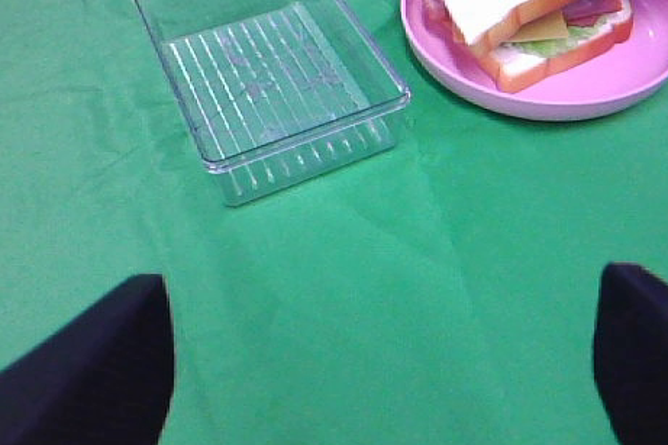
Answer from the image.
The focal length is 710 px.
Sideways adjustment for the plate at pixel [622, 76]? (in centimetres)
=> Around 18.0 cm right.
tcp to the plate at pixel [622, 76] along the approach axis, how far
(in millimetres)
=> 392 mm more.
